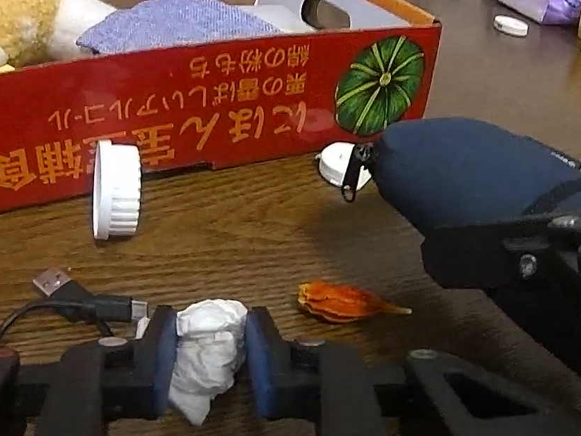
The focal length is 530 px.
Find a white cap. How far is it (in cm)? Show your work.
Pixel: (116, 194)
Opposite edges: (115, 238), (118, 143)
Span in the image = sqrt((118 - 115)^2 + (238 - 143)^2) = 95 px
Real span ≈ 3.9 cm
Distance = focal length * real span / span in the image = 530 * 3.9 / 95 = 21.8 cm
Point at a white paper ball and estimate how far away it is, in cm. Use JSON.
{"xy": [207, 345], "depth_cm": 14.5}
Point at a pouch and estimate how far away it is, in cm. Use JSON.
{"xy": [464, 169], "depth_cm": 15.3}
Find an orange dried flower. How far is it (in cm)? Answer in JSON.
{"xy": [341, 303], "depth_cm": 18.5}
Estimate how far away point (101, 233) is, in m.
0.21
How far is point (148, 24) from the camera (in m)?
0.31
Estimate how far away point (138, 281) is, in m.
0.21
